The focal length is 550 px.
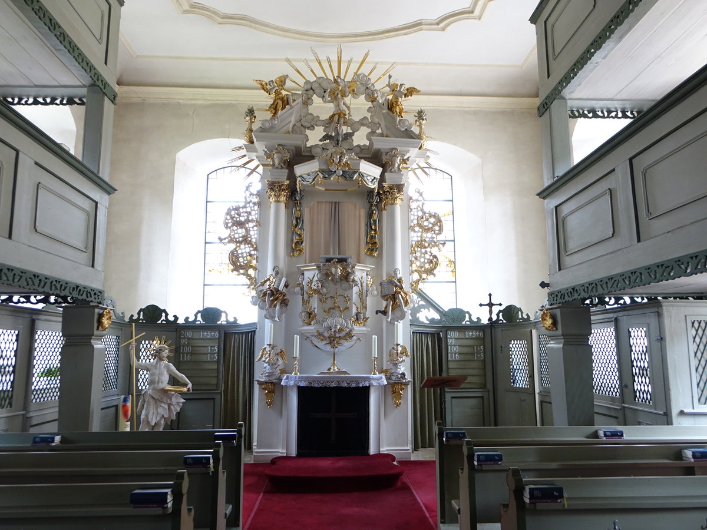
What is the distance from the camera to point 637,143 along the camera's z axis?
4.14m

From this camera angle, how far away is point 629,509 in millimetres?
2863

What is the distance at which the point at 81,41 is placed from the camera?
5.35 metres

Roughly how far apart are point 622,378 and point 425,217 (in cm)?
570

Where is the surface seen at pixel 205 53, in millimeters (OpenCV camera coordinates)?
(-2835, -4058, 10484)

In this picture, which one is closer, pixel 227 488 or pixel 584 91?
pixel 227 488

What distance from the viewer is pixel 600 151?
4.62 meters

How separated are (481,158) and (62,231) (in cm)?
854

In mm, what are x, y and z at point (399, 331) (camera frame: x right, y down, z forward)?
(689, 997, 8133)

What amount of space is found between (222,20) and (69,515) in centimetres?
881

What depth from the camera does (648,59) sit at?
17.7 ft

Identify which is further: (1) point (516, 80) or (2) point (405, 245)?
(1) point (516, 80)

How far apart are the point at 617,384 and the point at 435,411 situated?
11.3 feet

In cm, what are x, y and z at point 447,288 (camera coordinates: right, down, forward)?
(202, 50, 1171)

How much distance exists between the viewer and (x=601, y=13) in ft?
15.8

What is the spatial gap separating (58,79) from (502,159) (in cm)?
837

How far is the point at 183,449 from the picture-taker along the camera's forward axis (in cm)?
452

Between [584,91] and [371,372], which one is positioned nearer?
[584,91]

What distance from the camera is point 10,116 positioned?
4.05 meters

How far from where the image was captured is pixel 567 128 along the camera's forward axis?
5762 millimetres

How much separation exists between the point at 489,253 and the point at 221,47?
665 cm

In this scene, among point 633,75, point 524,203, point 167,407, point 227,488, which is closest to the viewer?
point 227,488

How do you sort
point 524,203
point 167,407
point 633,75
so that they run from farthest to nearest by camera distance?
1. point 524,203
2. point 167,407
3. point 633,75
